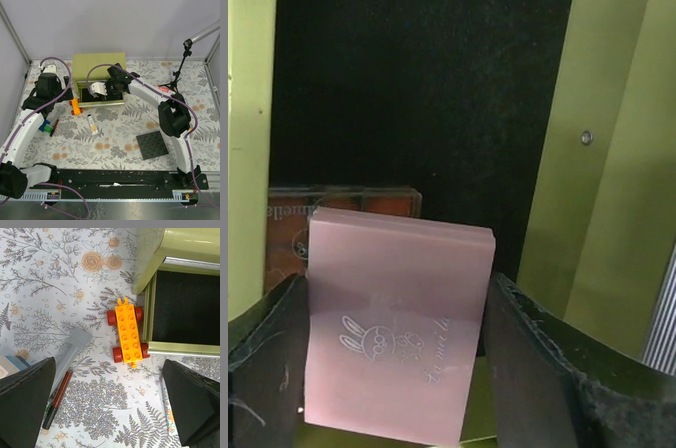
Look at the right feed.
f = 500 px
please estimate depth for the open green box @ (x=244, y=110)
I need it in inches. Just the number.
4.6
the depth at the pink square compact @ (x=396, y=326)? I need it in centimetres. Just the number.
13.7
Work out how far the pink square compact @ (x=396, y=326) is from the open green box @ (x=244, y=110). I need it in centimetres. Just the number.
6.8
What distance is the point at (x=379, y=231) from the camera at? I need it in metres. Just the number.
0.129
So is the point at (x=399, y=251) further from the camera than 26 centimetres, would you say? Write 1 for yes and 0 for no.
0
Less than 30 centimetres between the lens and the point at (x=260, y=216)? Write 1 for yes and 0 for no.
1
